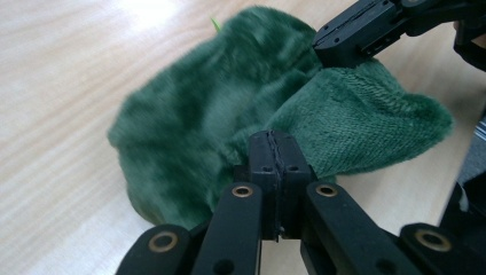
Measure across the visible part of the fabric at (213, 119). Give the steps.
Actual span ≈ 14.5 cm
Edge pixels: (119, 150), (383, 66)
Apparent span = √((383 − 119)² + (150 − 66)²) = 277 px
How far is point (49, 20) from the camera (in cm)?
21.3
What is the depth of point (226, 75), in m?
0.15
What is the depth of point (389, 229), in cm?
17.3
